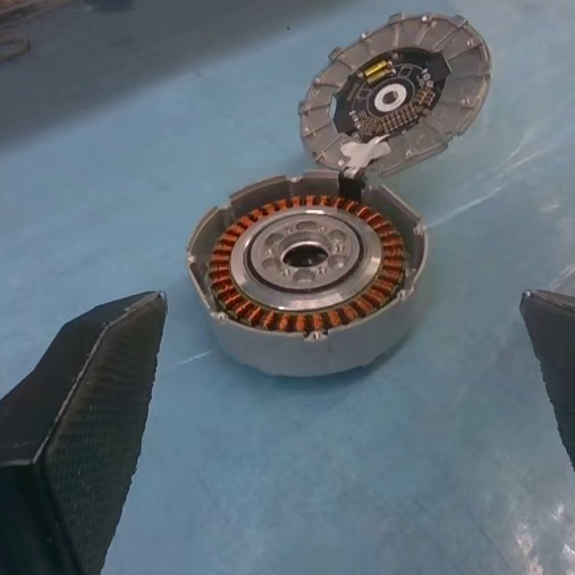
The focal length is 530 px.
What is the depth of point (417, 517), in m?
0.16
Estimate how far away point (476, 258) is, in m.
0.24
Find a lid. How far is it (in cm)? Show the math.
Pixel: (397, 93)
Opposite edges: (306, 148), (485, 43)
Size in the image = sqrt((485 - 306)**2 + (148 - 43)**2) = 208 px
Real size ~ 9.2 cm
Depth = focal length * real size / size in the image = 530 * 9.2 / 208 = 23.4 cm
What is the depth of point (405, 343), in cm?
21.1
